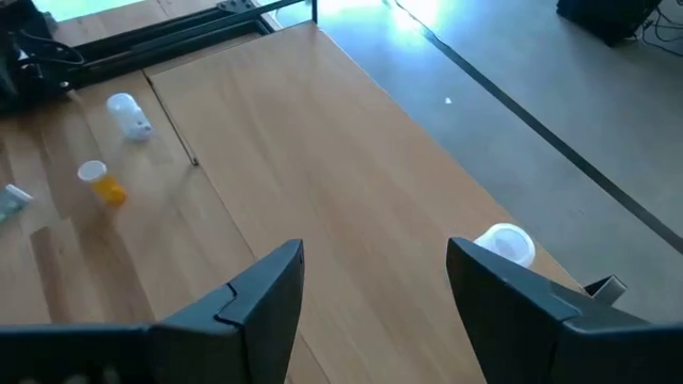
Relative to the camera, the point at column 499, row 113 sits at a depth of 1.753 m.
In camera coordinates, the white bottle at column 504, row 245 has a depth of 0.220 m.
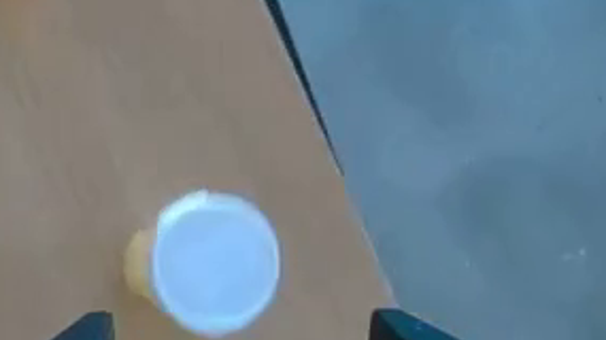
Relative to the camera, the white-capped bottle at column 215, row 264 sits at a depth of 0.132 m.
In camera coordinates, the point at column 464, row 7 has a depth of 1.459 m.
